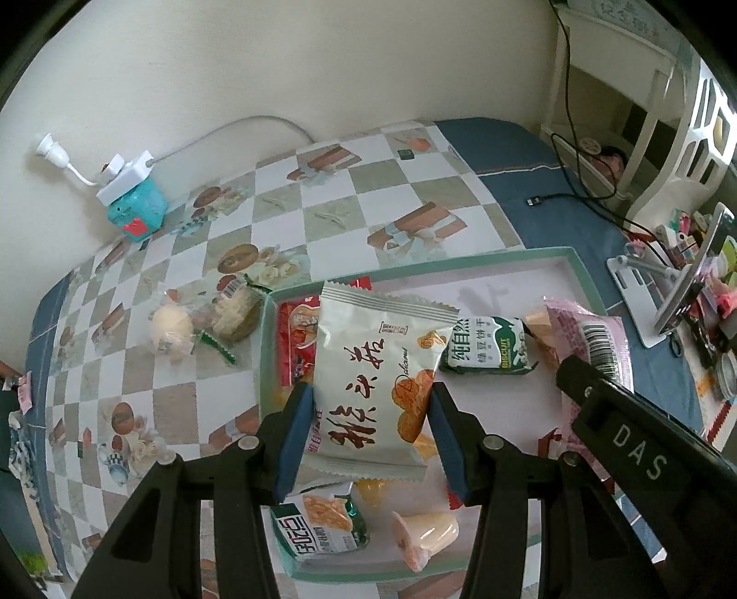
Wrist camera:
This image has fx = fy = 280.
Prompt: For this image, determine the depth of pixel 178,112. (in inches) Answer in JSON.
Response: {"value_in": 10.2}

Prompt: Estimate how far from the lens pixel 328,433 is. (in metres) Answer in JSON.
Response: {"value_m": 0.113}

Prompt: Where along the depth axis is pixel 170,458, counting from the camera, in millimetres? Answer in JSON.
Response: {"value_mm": 61}

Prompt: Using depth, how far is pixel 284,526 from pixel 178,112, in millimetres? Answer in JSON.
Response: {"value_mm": 500}

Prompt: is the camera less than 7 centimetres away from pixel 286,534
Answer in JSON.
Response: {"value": false}

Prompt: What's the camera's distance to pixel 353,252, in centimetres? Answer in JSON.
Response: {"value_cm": 27.3}

